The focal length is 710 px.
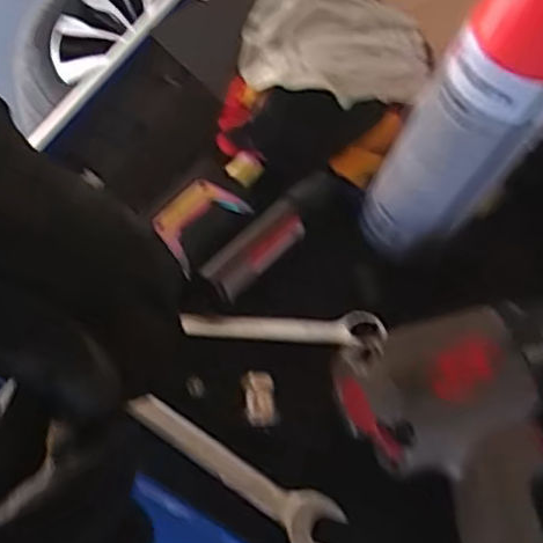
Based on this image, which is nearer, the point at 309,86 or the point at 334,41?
the point at 309,86

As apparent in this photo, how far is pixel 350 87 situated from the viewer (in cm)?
56.6

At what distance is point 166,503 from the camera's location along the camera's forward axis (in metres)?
0.424

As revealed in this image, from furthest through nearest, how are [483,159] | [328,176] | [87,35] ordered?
[87,35] → [328,176] → [483,159]

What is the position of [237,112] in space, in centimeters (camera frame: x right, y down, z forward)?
(-2.8, -12.8, 56.7)

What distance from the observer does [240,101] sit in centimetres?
57.1

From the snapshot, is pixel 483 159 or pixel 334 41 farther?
pixel 334 41

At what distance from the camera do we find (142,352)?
0.452 m

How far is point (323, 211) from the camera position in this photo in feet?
1.790

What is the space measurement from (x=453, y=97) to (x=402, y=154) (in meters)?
0.056

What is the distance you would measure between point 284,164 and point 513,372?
0.205m

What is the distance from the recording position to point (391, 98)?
23.11 inches

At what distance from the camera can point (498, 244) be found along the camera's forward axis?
23.76 inches

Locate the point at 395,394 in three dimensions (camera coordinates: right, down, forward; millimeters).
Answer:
(66, 68, 418)

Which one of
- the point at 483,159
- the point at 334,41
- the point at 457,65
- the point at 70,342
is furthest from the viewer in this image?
the point at 334,41

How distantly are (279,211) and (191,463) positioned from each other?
182 mm

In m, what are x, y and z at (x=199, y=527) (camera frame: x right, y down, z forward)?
(-0.044, 0.150, 0.424)

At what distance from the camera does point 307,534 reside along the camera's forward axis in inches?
16.96

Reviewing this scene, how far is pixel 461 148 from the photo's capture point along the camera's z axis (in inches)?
17.16

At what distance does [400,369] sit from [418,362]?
1.1cm

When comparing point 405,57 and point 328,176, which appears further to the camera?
point 405,57

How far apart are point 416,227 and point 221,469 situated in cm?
20.7

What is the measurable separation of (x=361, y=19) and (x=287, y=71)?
0.388ft
